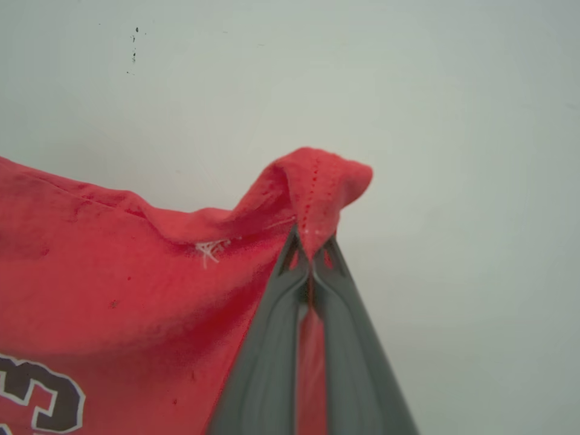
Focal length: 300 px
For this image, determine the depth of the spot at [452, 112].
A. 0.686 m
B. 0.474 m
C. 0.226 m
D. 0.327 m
D. 0.327 m

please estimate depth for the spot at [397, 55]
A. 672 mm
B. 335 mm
B. 335 mm

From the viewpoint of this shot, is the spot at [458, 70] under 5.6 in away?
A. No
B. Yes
A. No

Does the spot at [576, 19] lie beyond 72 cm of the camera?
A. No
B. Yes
A. No

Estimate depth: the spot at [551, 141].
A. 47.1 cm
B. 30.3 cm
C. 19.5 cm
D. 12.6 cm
B. 30.3 cm

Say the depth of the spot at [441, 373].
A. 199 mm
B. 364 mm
B. 364 mm

